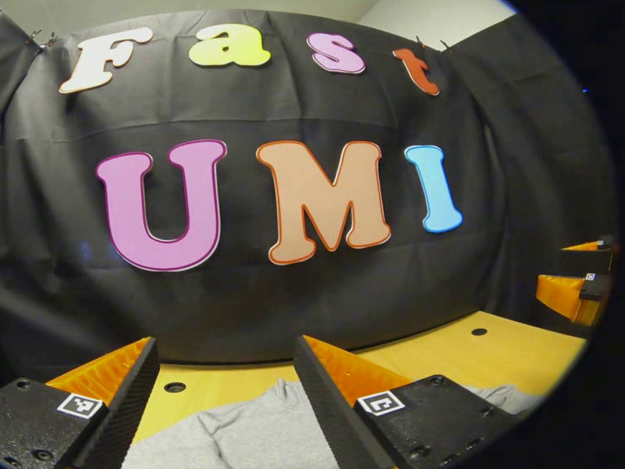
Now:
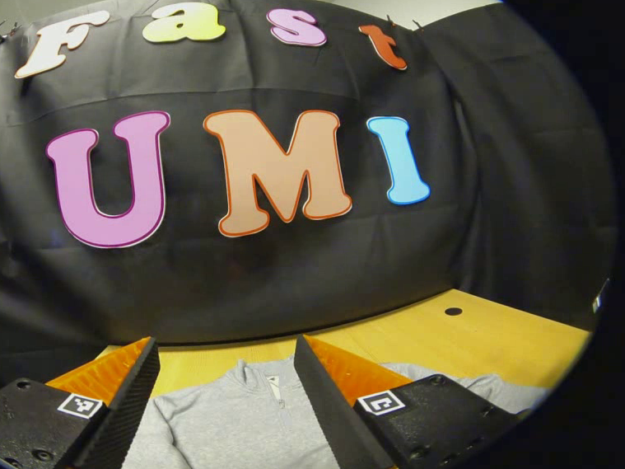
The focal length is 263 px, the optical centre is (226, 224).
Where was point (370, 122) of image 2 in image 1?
[407, 151]
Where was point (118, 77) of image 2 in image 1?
[169, 100]
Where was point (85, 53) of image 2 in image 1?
[131, 71]
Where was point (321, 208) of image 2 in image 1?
[363, 237]
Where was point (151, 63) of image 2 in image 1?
[201, 88]
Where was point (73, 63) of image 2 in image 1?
[120, 81]
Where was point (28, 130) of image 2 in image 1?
[75, 148]
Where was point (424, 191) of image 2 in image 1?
[457, 219]
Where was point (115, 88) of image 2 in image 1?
[166, 112]
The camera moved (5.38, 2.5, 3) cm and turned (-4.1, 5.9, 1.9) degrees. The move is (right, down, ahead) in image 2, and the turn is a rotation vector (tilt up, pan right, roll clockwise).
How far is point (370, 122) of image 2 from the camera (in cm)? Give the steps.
Match in image 1: (407, 151)
Lens distortion: too large to triangulate
Depth: about 61.5 cm
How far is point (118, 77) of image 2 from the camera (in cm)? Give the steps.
Match in image 1: (169, 100)
Lens distortion: too large to triangulate
Depth: about 56.2 cm
